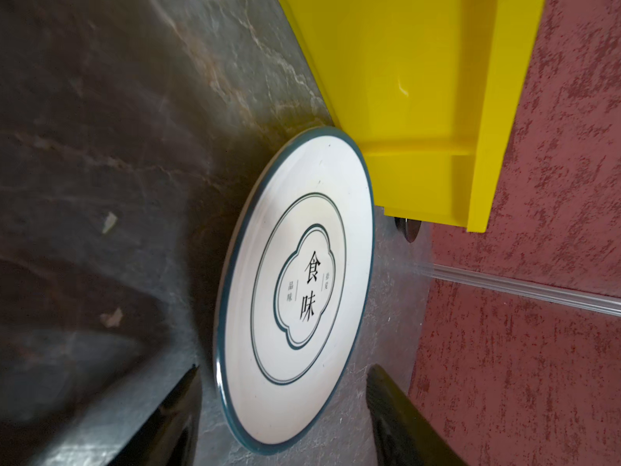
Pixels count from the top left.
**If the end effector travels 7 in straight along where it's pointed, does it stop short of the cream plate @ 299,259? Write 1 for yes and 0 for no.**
0

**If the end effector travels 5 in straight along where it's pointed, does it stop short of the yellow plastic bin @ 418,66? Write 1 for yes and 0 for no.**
0

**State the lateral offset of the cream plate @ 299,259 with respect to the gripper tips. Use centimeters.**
Right by 1.1 cm

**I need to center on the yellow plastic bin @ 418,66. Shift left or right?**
Right

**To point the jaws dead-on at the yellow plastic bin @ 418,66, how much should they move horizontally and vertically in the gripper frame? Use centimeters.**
Right by 6.5 cm, up by 9.7 cm

